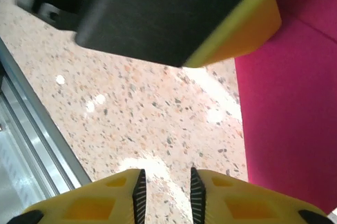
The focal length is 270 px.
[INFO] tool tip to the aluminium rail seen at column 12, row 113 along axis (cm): 19
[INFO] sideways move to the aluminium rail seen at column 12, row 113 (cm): left 18
